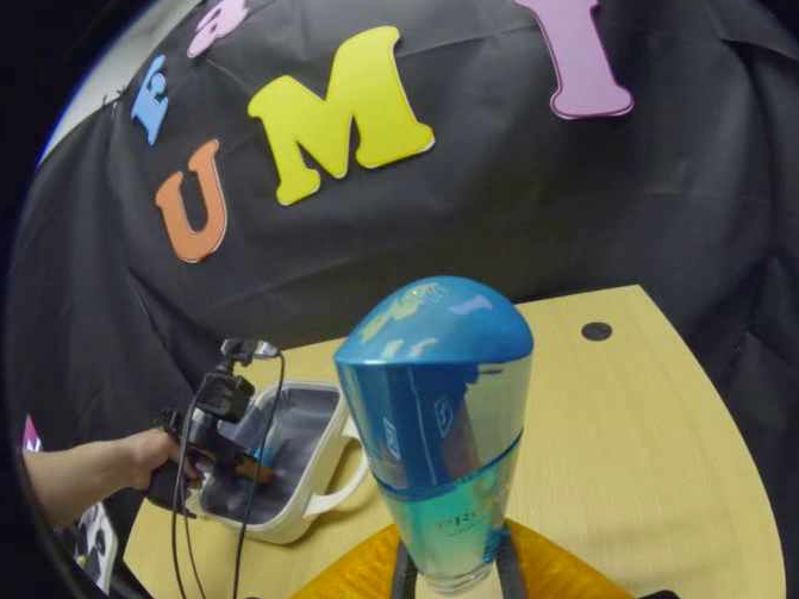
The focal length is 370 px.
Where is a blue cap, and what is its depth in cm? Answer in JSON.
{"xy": [435, 356], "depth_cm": 6.3}
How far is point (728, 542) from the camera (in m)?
0.261
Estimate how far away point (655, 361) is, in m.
0.532
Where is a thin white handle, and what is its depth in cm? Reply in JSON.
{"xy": [324, 501], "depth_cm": 42.0}
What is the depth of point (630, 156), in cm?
55.0
